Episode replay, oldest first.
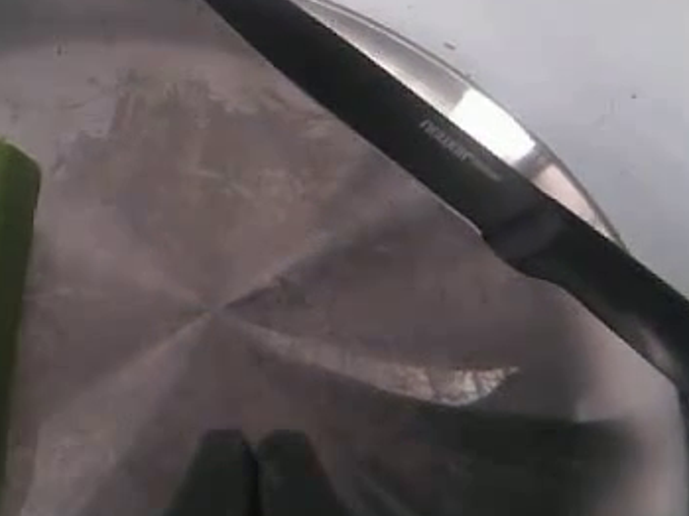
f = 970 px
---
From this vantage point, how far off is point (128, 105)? Roughly 28.5 cm from the viewpoint.
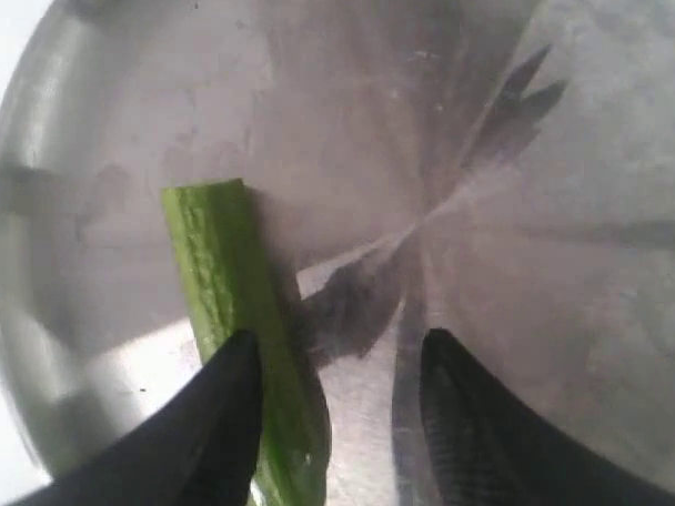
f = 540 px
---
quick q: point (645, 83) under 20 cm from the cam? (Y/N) Y.
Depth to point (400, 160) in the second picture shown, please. Maybe 16.6 cm.
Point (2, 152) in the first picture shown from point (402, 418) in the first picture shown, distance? It comes to 12.1 cm.
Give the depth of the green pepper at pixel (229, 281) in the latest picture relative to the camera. Approximately 14.7 cm.
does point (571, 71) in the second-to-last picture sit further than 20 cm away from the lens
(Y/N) Y.
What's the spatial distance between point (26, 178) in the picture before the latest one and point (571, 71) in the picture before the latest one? It's about 23.1 cm.
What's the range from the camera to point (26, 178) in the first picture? Its depth is about 23.8 cm.
